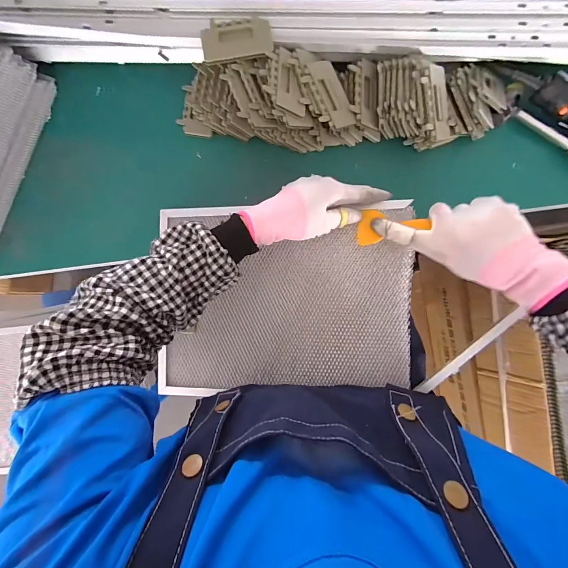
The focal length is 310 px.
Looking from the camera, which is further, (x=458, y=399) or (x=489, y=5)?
(x=458, y=399)

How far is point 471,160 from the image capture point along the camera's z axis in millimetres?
437

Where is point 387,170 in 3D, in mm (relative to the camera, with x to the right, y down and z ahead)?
(152, -166, 458)

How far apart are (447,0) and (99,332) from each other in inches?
20.99

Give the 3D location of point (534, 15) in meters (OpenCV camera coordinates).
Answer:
(0.295, -0.316, 0.370)

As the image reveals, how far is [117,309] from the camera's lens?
0.286m

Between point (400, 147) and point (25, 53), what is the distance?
0.520m

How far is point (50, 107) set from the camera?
0.465 m

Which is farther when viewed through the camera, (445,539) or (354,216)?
(354,216)

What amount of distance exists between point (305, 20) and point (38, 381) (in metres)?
0.497

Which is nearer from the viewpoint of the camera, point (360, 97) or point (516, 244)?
point (516, 244)

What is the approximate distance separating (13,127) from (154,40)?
9.00 inches

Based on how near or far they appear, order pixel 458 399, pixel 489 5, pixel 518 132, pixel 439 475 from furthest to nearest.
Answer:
1. pixel 458 399
2. pixel 518 132
3. pixel 489 5
4. pixel 439 475

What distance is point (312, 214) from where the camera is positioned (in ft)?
1.173

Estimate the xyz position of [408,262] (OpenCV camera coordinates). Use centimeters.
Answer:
(15.8, -2.8, 39.8)

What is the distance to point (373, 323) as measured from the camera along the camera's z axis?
429 millimetres

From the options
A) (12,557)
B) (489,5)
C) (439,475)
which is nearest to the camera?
(12,557)

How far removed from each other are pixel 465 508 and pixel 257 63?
48.2 centimetres

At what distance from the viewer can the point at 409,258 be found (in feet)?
1.299

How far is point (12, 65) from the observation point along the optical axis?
40.5 centimetres

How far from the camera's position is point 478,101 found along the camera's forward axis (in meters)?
0.390

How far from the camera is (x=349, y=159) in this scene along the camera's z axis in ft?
1.497

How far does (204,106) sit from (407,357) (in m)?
0.430
